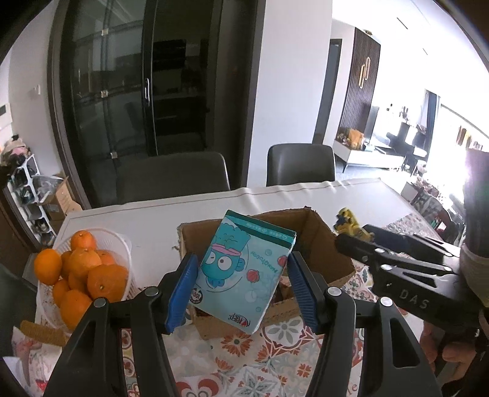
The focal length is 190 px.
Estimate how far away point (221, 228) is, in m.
0.125
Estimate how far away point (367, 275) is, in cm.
38.2
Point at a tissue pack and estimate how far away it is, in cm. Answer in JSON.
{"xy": [241, 272], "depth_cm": 11.1}
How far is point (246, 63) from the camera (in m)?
1.085
